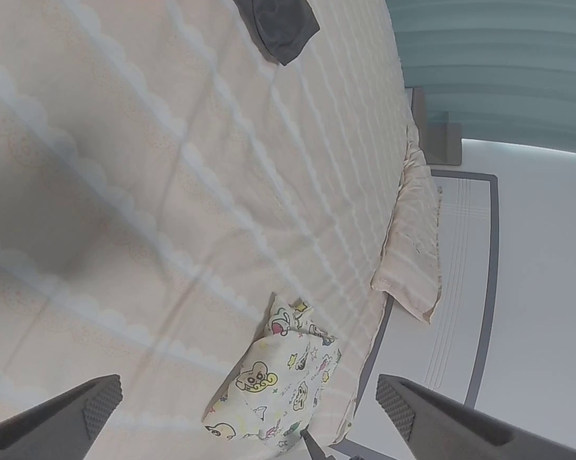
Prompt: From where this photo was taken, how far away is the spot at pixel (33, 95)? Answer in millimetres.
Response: 113

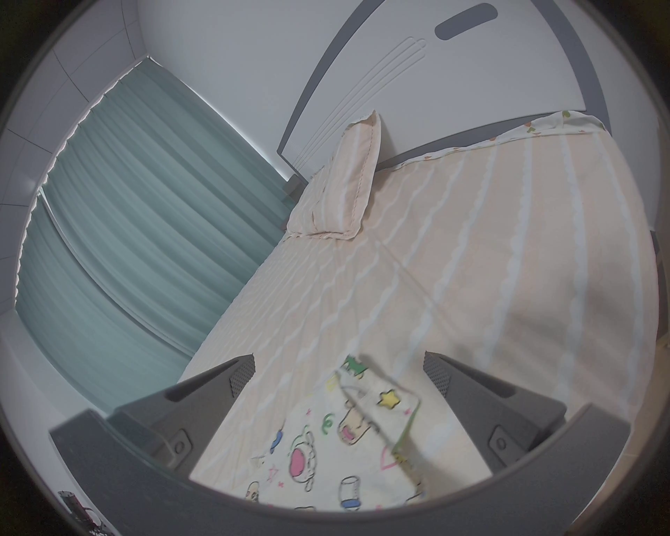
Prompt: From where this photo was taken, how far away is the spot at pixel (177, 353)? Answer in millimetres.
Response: 1188

